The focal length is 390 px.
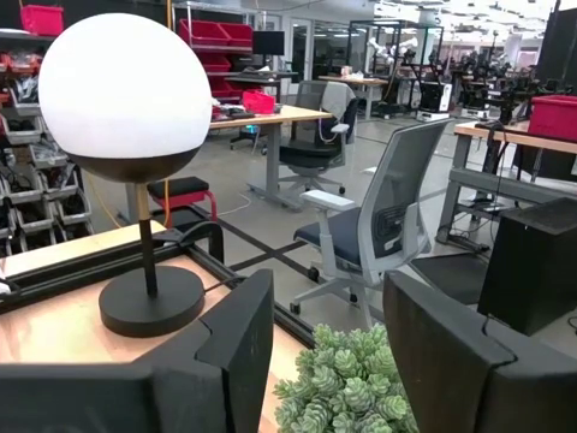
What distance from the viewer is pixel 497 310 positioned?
186.0 centimetres

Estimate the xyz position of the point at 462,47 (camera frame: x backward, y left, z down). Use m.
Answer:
(-5.032, -2.271, -2.208)

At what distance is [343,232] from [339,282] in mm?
334

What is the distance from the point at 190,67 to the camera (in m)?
0.453

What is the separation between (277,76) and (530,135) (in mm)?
3088

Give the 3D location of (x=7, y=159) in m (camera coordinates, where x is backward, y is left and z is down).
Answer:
(-1.841, 1.348, -0.274)

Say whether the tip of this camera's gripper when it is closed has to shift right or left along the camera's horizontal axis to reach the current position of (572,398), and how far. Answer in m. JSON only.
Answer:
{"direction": "right", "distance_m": 0.022}

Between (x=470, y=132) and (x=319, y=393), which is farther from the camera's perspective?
(x=470, y=132)

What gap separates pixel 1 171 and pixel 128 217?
88.7 cm

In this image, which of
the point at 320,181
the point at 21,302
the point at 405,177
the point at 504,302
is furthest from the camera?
the point at 320,181

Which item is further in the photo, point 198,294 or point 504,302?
point 504,302

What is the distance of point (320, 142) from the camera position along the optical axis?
125.15 inches

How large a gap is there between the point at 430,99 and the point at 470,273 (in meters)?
3.614

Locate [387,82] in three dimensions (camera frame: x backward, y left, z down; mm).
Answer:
(-5273, -1353, -1828)

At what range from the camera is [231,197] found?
3280 mm

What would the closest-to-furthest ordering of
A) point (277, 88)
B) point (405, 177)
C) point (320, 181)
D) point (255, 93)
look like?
point (405, 177) < point (255, 93) < point (320, 181) < point (277, 88)

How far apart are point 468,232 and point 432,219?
0.949ft

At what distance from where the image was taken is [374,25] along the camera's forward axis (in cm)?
525.8

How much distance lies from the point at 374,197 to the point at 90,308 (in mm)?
1141

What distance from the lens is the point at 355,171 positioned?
12.765ft

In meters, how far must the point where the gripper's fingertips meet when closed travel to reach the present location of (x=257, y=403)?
0.038

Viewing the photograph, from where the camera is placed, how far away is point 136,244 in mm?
717

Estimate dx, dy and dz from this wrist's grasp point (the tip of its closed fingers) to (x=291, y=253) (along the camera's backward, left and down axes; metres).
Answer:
(-2.330, -0.008, 0.212)

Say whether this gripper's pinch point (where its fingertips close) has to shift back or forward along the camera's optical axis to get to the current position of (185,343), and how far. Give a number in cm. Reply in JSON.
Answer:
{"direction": "back", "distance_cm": 4.6}

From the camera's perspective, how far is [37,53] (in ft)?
5.880

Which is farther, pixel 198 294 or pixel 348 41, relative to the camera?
pixel 348 41

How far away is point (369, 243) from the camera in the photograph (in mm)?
1562
